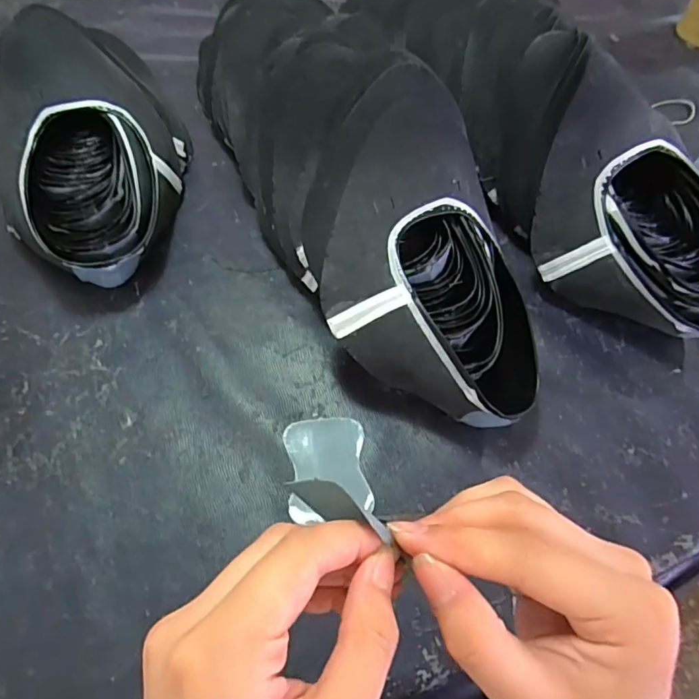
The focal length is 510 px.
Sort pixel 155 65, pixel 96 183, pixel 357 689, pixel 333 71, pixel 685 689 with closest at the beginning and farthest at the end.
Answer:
pixel 357 689
pixel 333 71
pixel 96 183
pixel 155 65
pixel 685 689

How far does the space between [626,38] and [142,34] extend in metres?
0.692

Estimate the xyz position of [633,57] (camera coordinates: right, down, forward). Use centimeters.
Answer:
(39.7, -40.9, 71.1)

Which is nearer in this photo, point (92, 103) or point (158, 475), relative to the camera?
point (158, 475)

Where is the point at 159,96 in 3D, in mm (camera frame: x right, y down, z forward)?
(-199, -265, 525)

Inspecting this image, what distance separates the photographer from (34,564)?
33.2 cm

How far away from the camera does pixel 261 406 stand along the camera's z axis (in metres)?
0.397

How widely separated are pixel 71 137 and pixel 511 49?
1.359 feet

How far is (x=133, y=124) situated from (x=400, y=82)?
0.820ft

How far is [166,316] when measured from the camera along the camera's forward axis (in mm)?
439

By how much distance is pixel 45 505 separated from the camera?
13.92 inches

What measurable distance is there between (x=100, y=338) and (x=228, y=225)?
16.3 cm

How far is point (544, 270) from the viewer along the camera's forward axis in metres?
0.444

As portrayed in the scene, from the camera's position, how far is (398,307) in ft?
1.176

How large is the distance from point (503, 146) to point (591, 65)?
9.1 centimetres

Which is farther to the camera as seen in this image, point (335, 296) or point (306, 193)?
point (306, 193)

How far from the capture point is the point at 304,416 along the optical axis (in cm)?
39.5

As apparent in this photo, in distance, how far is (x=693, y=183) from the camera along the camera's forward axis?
0.427m

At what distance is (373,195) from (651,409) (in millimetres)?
278

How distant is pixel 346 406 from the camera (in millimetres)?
402

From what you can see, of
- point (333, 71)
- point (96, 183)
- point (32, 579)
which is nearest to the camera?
point (32, 579)

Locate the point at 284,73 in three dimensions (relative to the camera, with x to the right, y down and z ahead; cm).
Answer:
(-5.3, -22.2, 40.5)

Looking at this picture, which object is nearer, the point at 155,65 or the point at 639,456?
the point at 639,456
